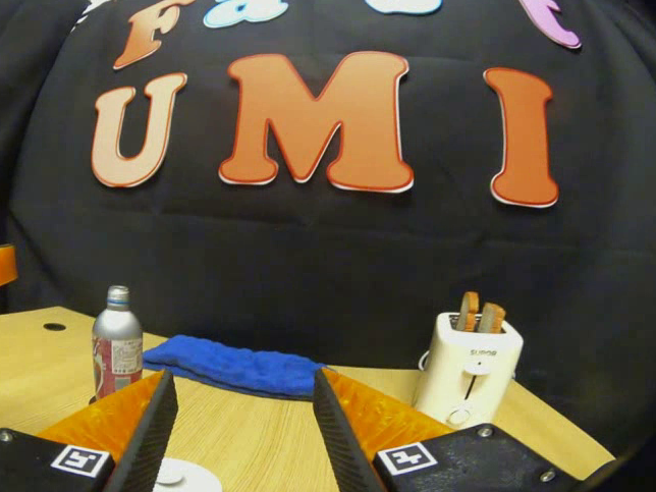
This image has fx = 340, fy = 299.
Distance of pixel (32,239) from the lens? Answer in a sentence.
Pixel (32,239) appears at a camera distance of 68.4 centimetres.
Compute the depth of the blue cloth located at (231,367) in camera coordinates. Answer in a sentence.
The range from the camera to the blue cloth located at (231,367) is 51.3 centimetres.
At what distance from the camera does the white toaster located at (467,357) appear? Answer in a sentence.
From the lens, the white toaster located at (467,357) is about 35.8 centimetres away.
